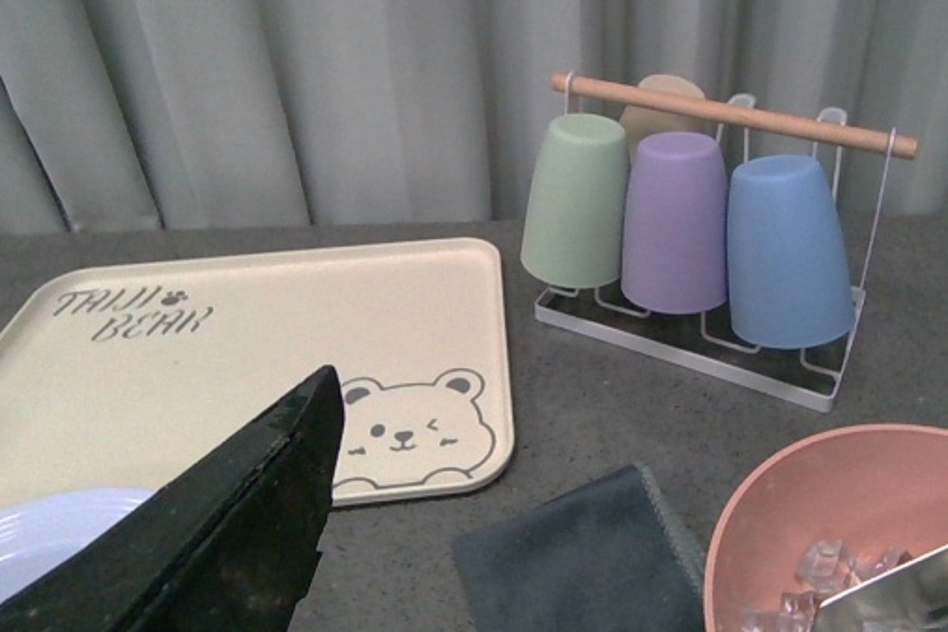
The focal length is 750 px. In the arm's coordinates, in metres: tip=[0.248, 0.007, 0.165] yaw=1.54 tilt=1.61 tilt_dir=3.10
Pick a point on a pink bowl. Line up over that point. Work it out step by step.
Pink bowl: pixel (877, 488)
Going straight down, the gripper lands: below the picture
Offset right in the picture ~ 0.136 m
Offset up in the picture ~ 0.183 m
Picture right, in the arm's axes = (cos(yaw), sin(yaw)) = (cos(1.54), sin(1.54)) = (0.031, 1.000)
Picture up, in the arm's axes = (-sin(yaw), cos(yaw)) = (-1.000, 0.031)
Move = offset right * picture right + offset up * picture up = 0.136 * (0.031, 1.000) + 0.183 * (-1.000, 0.031) = (-0.179, 0.142) m
New position = tip + move = (0.248, 0.007) + (-0.179, 0.142) = (0.069, 0.149) m
Length of the move = sqrt((-0.179)**2 + 0.142**2) = 0.228 m
Already lined up (within 0.02 m)? 0.228 >= 0.02, so no
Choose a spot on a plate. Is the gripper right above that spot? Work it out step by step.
Plate: pixel (30, 537)
Going straight down, the gripper lands: below the picture
Offset right in the picture ~ -0.302 m
Offset up in the picture ~ 0.186 m
Picture right, in the arm's axes = (cos(yaw), sin(yaw)) = (cos(1.54), sin(1.54)) = (0.031, 1.000)
Picture up, in the arm's axes = (-sin(yaw), cos(yaw)) = (-1.000, 0.031)
Move = offset right * picture right + offset up * picture up = -0.302 * (0.031, 1.000) + 0.186 * (-1.000, 0.031) = (-0.195, -0.296) m
New position = tip + move = (0.248, 0.007) + (-0.195, -0.296) = (0.053, -0.289) m
Length of the move = sqrt((-0.195)**2 + (-0.296)**2) = 0.354 m
Lined up (within 0.02 m)? 0.354 >= 0.02, so no
